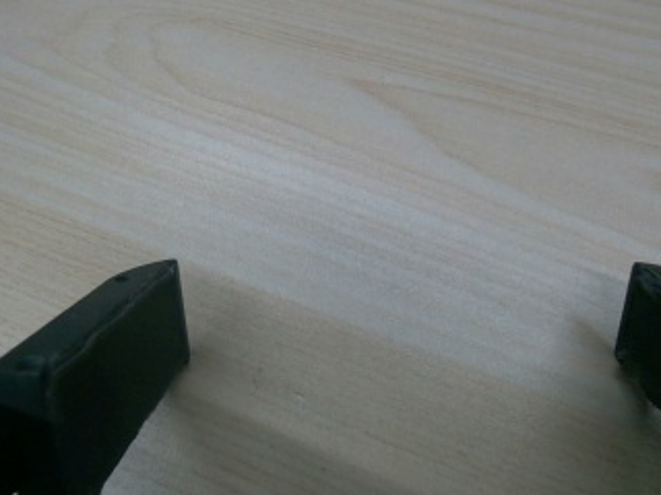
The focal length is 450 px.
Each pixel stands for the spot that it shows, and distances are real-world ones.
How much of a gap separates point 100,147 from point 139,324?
8.0 cm

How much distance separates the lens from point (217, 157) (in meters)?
0.13

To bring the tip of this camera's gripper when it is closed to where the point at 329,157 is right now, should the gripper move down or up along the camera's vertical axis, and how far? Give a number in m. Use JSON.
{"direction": "up", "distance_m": 0.031}

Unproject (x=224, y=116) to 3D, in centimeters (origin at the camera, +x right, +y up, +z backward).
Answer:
(-3.1, 3.8, -13.3)

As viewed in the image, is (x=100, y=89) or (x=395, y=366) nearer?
(x=395, y=366)

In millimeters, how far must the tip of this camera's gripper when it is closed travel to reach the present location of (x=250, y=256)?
36

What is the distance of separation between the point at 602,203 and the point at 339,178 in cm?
6.9

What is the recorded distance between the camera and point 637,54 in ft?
0.45

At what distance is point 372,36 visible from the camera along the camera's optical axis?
0.14 metres

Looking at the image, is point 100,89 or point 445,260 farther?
point 100,89

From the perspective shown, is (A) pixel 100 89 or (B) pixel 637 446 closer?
(B) pixel 637 446

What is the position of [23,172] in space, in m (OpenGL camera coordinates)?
(-0.083, 0.021, -0.128)

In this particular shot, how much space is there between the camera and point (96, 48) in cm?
14.9

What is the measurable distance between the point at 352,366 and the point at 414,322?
1.7 cm

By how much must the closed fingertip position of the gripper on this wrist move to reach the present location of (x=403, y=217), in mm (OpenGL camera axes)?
(2, 14, -2)

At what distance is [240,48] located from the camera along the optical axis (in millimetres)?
146

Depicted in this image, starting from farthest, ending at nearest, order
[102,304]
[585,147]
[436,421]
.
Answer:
[585,147]
[436,421]
[102,304]

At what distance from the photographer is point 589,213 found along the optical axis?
0.11 m

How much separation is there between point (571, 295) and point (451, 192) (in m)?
0.04

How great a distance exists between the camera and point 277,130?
0.13 metres

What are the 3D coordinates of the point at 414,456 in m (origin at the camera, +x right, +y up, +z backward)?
(0.017, -0.042, -0.089)

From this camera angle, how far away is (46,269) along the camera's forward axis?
114 mm

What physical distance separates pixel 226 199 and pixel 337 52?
0.06 meters

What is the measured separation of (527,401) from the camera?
0.09 meters

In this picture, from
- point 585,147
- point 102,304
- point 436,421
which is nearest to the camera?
point 102,304

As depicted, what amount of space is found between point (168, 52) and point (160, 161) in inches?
1.72

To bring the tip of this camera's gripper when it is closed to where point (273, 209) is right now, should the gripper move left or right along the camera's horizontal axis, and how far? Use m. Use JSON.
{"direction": "left", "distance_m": 0.031}
